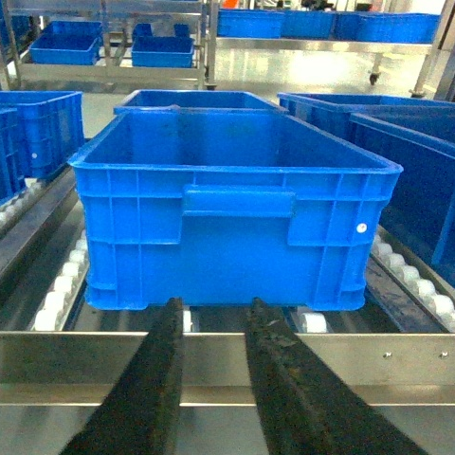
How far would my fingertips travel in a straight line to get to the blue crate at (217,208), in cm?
25.6 cm
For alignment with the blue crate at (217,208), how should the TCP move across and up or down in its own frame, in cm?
1.8 cm to the right, 8.5 cm down
